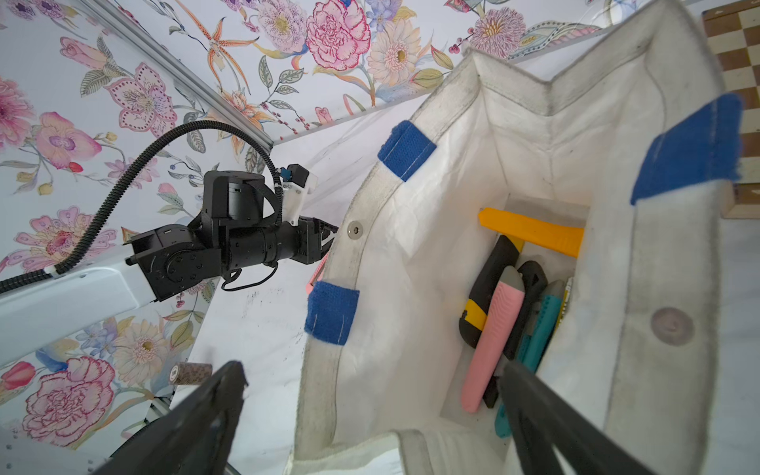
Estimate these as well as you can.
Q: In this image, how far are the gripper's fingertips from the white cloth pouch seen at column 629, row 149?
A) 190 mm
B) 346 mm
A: A) 190 mm
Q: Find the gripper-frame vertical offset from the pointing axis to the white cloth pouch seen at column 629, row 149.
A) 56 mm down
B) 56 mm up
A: B) 56 mm up
